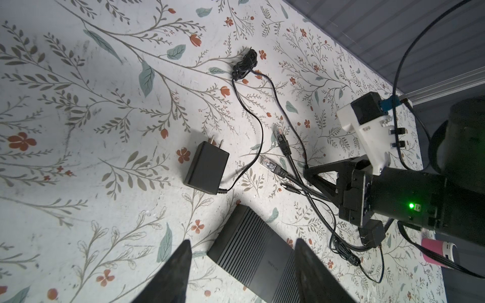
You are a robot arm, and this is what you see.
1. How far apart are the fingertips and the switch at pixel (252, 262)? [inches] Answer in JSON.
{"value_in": 4.9}
